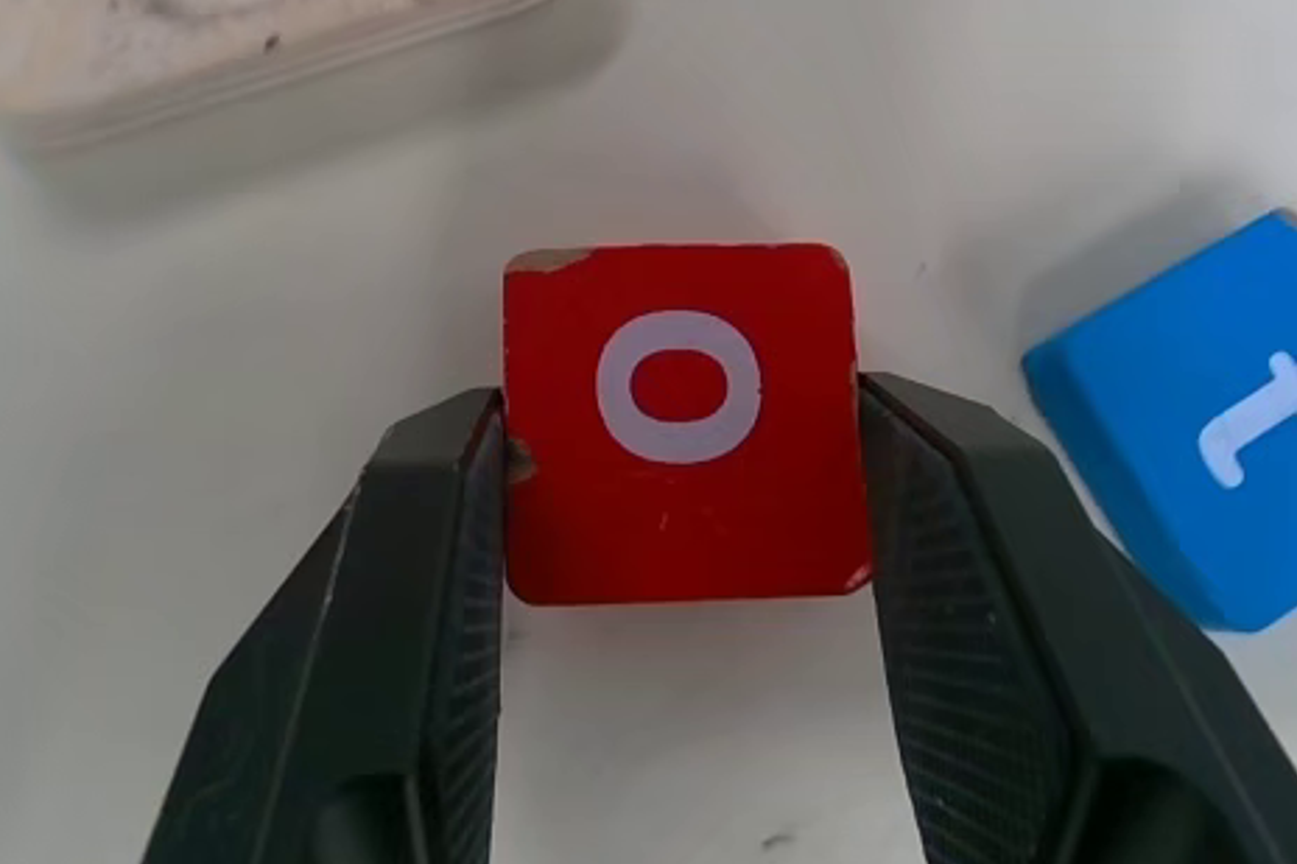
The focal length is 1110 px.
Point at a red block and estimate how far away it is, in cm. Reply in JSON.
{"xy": [683, 426], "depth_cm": 9.7}
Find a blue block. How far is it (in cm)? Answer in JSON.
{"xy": [1253, 437], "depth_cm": 11.0}
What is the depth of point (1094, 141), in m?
0.13
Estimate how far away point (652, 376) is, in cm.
9.8
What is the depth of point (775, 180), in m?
0.12
